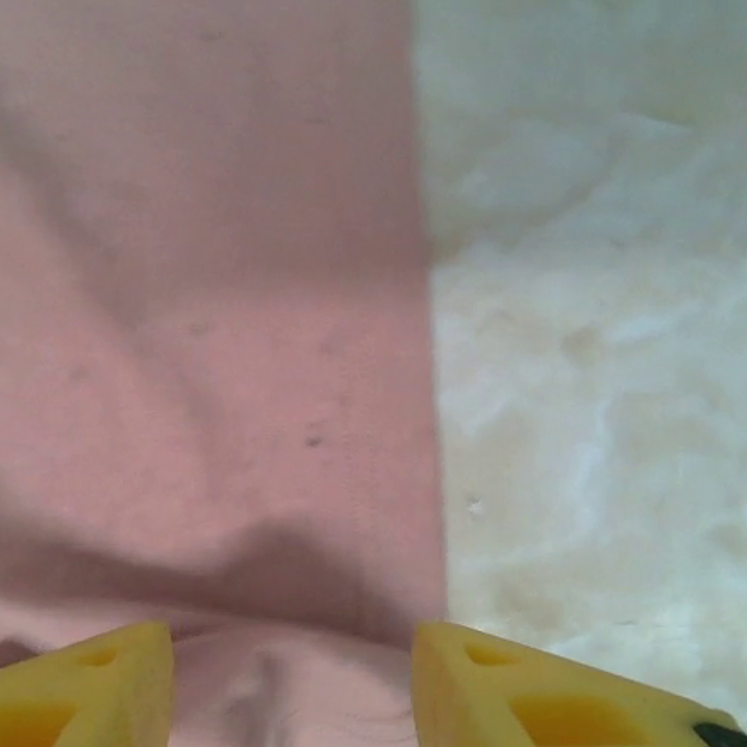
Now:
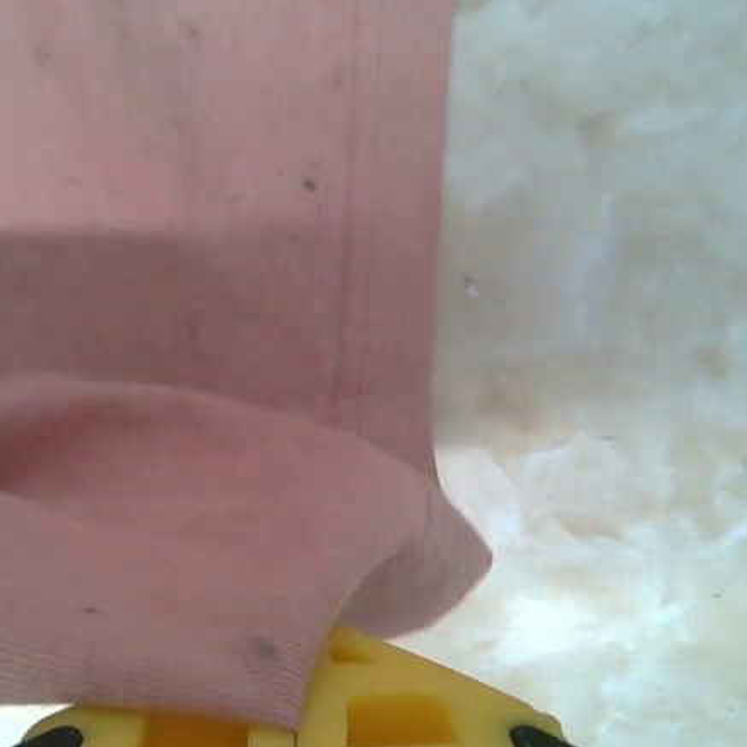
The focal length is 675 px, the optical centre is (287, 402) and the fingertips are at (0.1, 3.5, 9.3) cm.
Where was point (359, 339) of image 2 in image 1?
[373, 566]
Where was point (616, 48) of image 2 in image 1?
[592, 270]
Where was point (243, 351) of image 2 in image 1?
[273, 588]
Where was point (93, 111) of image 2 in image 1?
[122, 416]
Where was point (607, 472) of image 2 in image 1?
[631, 655]
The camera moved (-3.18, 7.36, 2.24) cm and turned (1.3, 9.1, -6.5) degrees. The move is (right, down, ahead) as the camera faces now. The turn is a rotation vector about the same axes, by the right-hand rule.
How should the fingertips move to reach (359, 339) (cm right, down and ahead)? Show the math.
In image 1: (373, 566)
Lens distortion: small
Corrected for the turn = (373, 566) rotated by (-1.3, -9.1, 6.5) degrees = (246, 584)
Shift in y = 584 − 339 = 245 px
Pixels from centre = 584 − 402 = 182 px
Depth = (focal length × move down − pixels from centre × move ahead) / shift = (675 × 7.36 − 182 × 2.24) / 245 = (4968 − 407.68) / 245 = 4560.32 / 245 = 18.6 cm
Right of the camera = (x − centre x) × depth / focal length = (359 − 287) × 18.6 / 675 = 2.0 cm
Down from the camera = (y − centre y) × depth / focal length = (339 − 402) × 18.6 / 675 = -1.7 cm
From the fingertips = (right, down, depth) − fingertips = (2.0, -1.7, 18.6) − (0.1, 3.5, 9.3) = (1.9, -5.2, 9.3) cm
If I closed now, would that point be between the fingertips? no
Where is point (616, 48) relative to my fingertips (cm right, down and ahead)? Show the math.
In image 1: (592, 270)
Lens distortion: small
Corrected for the turn = (592, 270) rotated by (-1.3, -9.1, 6.5) degrees = (481, 320)
Shift in y = 320 − 48 = 272 px
Pixels from centre = 320 − 402 = -82 px
Depth = (focal length × move down − pixels from centre × move ahead) / shift = (675 × 7.36 − (-82) × 2.24) / 272 = (4968 − (-183.68)) / 272 = 5151.68 / 272 = 18.9 cm
Right of the camera = (x − centre x) × depth / focal length = (616 − 287) × 18.9 / 675 = 9.2 cm
Down from the camera = (y − centre y) × depth / focal length = (48 − 402) × 18.9 / 675 = -9.9 cm
From the fingertips = (right, down, depth) − fingertips = (9.2, -9.9, 18.9) − (0.1, 3.5, 9.3) = (9.1, -13.4, 9.6) cm
If I closed now, would that point be between the fingertips? no
